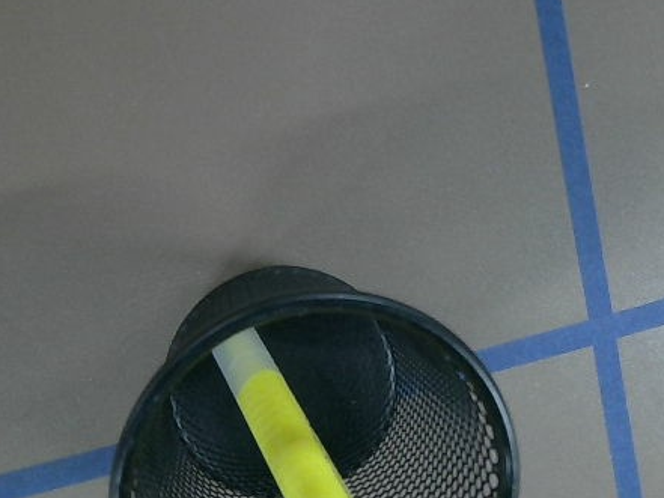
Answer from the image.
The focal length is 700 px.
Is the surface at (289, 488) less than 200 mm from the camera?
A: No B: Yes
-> B
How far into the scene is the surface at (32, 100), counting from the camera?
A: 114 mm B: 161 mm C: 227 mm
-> C
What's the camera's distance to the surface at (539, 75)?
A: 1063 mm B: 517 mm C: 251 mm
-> C
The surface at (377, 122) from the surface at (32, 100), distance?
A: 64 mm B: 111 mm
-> B
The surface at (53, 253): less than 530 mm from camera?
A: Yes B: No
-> A
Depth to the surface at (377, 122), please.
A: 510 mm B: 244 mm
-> B
